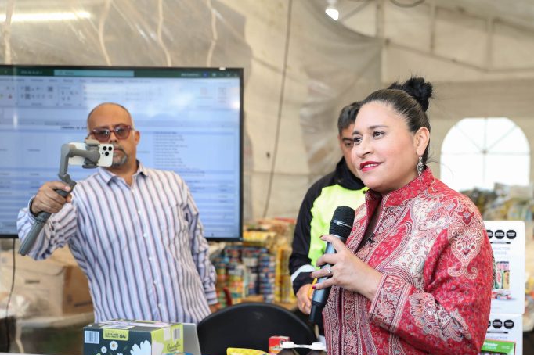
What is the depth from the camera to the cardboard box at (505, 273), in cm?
195.2
